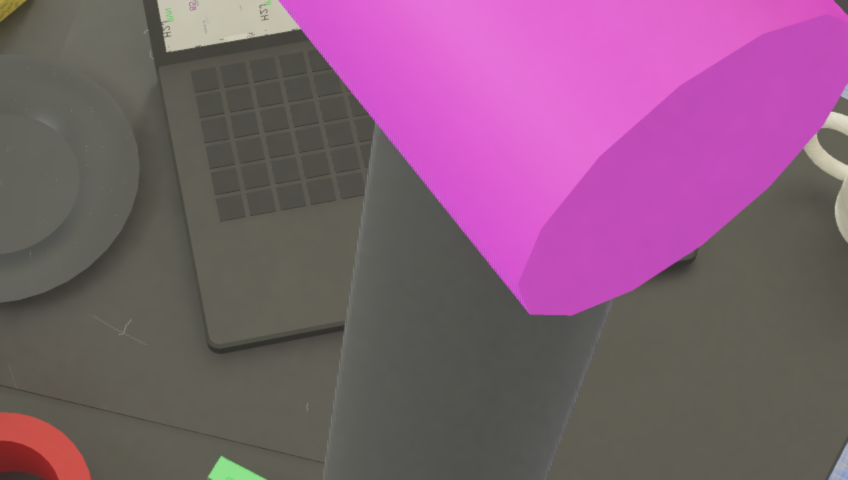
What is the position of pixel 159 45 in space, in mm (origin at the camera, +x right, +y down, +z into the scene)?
(-168, -124, 1289)

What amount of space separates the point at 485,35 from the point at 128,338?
794 mm

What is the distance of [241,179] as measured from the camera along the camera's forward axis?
1.259m

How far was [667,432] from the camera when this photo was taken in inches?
47.25

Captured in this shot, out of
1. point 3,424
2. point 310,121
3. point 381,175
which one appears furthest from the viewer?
point 310,121

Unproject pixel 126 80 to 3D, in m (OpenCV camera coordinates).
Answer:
(-0.192, -0.103, 1.306)

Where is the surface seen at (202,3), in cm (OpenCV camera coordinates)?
(-14.0, -14.9, 127.8)

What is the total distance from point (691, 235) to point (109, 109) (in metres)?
0.806

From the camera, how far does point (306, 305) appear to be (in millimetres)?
1220

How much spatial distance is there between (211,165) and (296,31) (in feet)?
0.357

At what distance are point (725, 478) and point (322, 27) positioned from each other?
74.2cm

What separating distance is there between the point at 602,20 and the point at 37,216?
85.4 centimetres

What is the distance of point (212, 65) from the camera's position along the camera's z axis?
4.258ft

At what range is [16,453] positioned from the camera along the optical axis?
1.156 m

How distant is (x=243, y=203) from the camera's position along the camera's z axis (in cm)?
125.2

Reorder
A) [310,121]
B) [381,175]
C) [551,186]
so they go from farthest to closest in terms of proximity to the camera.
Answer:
1. [310,121]
2. [381,175]
3. [551,186]

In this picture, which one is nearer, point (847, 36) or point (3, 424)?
point (847, 36)

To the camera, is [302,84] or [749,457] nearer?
[749,457]

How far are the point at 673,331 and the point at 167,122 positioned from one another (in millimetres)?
343

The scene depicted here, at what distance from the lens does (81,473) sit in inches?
44.52

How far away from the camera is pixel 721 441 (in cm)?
119.8

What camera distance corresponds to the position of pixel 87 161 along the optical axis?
126.9 centimetres

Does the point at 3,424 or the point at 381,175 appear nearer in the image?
the point at 381,175
